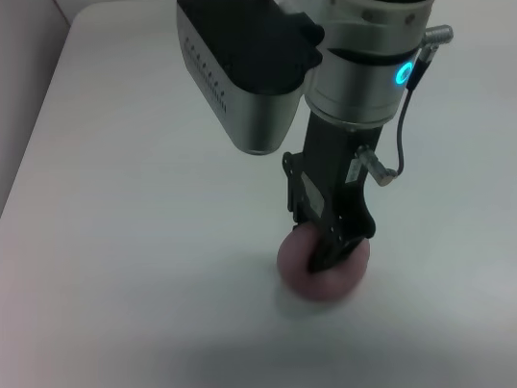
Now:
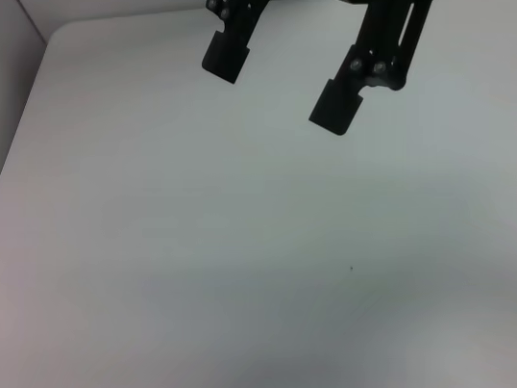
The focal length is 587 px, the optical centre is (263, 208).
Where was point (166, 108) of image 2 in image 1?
[186, 91]
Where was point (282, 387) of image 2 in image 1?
[294, 368]
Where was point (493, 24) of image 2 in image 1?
out of view
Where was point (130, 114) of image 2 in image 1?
[150, 96]
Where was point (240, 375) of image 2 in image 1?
[254, 355]
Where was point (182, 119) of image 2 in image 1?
[201, 103]
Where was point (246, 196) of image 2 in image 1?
[263, 180]
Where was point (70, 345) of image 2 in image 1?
[89, 321]
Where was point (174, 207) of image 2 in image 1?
[192, 189]
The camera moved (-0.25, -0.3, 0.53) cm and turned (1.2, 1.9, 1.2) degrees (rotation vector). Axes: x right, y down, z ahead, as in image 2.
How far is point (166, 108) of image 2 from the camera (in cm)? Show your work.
Match in image 1: (186, 91)
Lens distortion: small
With the camera's turn undone = (186, 91) rotated by (-1.2, -1.9, -1.2) degrees = (164, 105)
Shift in y = 105 − 108 = -3 px, too small to triangulate
Estimated depth ≈ 59.9 cm
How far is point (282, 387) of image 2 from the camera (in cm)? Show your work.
Match in image 1: (294, 368)
Lens distortion: small
With the camera's turn undone = (294, 368) rotated by (-1.2, -1.9, -1.2) degrees = (278, 381)
Shift in y = 381 − 387 = -6 px, too small to triangulate
Estimated depth ≈ 47.7 cm
